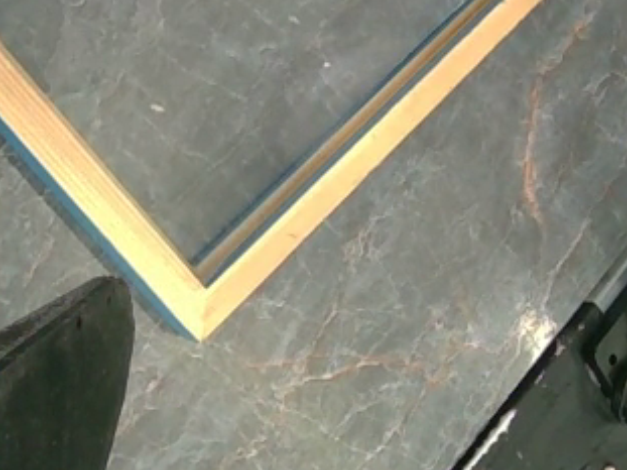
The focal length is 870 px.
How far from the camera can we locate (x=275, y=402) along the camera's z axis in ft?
1.24

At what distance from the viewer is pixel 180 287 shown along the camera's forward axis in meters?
0.34

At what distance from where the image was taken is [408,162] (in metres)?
0.41

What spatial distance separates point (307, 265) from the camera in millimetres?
384

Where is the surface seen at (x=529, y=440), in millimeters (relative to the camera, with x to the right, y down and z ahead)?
(113, 107, 452)

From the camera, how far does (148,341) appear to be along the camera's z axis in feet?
1.15

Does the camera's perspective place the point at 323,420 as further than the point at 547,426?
No

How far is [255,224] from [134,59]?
3.25 inches

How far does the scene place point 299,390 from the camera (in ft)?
1.26

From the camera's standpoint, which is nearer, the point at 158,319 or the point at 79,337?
the point at 79,337

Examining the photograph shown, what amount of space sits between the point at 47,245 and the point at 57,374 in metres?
0.22

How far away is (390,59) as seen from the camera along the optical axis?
0.40 m

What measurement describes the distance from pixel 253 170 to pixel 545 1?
0.628 feet

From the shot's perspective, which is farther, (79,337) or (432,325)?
(432,325)

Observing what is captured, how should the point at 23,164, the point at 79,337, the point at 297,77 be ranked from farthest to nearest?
the point at 297,77 > the point at 23,164 > the point at 79,337

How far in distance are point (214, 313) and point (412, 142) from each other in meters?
0.13

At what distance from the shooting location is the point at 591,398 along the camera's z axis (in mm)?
473

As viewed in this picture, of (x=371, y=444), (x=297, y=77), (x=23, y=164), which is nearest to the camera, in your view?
(x=23, y=164)

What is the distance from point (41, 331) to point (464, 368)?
0.34 metres

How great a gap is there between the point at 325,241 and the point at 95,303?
256mm

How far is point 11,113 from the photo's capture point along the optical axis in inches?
12.09

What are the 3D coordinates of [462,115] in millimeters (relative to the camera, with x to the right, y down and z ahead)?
(74, -58, 421)

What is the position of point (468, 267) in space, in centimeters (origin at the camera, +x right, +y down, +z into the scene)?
(7.7, 1.6, 42.7)
